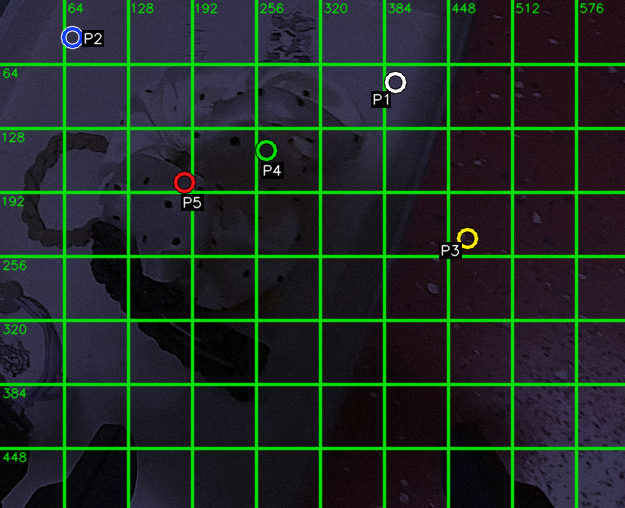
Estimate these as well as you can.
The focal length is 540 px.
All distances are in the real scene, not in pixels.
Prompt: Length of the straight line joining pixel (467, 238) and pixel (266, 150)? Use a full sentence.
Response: A string stretched from pixel (467, 238) to pixel (266, 150) would measure 74 mm.

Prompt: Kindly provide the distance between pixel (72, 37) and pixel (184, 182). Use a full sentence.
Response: Measured point to point, pixel (72, 37) and pixel (184, 182) are 142 mm apart.

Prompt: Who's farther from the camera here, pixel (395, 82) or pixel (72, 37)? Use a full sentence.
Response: Checking pixel (395, 82) against pixel (72, 37), the farther from the camera turns out to be pixel (72, 37).

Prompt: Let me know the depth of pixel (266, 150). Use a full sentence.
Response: The distance between the camera and pixel (266, 150) comes out to 149 mm.

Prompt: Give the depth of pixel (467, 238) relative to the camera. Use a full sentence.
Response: Pixel (467, 238) sits 178 mm from the camera.

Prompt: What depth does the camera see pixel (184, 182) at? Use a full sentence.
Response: Seen from the camera, pixel (184, 182) lies at a depth of 152 mm.

